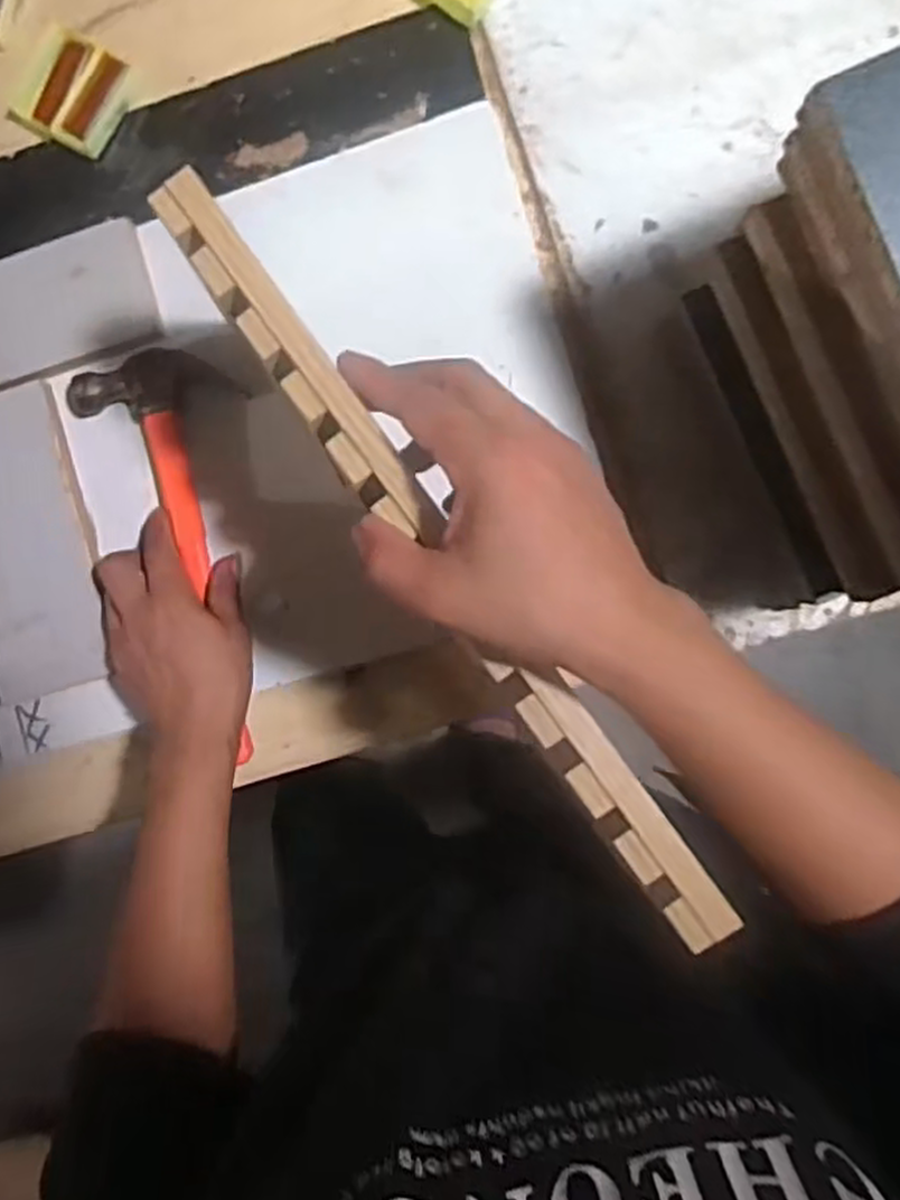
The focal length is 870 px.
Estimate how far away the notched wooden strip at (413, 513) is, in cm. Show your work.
Opposite edges: (164, 180), (715, 940)
True size ≈ 36.5 cm
Apparent size = √((715 − 164)² + (940 − 180)²) = 939 px
Depth = focal length × true size / apparent size = 870 × 36.5 / 939 = 33.8 cm
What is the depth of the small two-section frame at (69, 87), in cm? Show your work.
Opposite edges: (97, 44), (46, 140)
True size ≈ 7.0 cm
Apparent size = √((97 − 46)² + (140 − 44)²) = 109 px
Depth = focal length × true size / apparent size = 870 × 7.0 / 109 = 55.9 cm
